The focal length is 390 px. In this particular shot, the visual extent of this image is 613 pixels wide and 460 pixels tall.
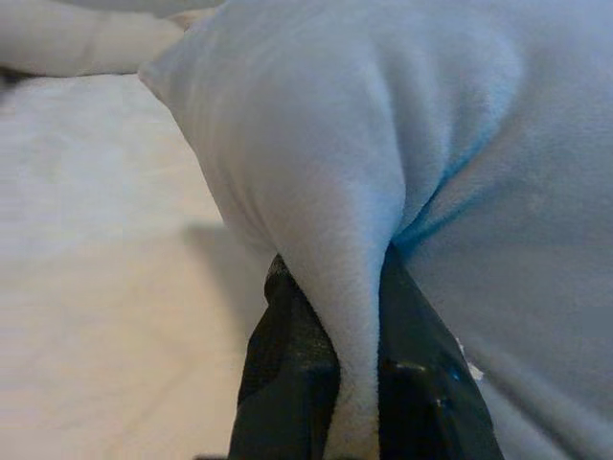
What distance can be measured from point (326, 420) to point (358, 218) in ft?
0.107

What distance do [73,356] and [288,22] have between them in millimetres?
313

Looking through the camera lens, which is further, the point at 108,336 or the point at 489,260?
the point at 108,336

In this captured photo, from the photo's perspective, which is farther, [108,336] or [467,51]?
[108,336]

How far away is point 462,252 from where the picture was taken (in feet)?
0.296

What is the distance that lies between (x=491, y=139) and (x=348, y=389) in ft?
0.194

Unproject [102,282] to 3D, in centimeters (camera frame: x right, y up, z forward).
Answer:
(-20.2, -4.6, 37.5)

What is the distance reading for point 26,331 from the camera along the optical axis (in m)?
0.331

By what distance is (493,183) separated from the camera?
84mm

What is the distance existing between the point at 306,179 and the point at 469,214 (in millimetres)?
40

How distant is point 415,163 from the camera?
8.2cm

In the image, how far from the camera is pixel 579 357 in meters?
0.075

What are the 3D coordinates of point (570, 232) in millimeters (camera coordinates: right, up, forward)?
(53, 0, 81)

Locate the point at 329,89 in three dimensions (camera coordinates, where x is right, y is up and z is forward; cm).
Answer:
(0.4, 3.1, 8.3)

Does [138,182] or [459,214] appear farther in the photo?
[138,182]

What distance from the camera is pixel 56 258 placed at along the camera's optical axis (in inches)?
15.86

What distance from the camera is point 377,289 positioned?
0.209ft

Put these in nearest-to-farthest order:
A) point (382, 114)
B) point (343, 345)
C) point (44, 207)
point (343, 345) < point (382, 114) < point (44, 207)

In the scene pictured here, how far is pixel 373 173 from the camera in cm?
7.5

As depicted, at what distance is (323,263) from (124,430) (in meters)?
0.274

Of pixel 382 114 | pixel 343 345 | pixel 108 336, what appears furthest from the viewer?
pixel 108 336

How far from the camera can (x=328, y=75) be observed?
8.6 cm

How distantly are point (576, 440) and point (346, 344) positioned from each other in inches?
1.91
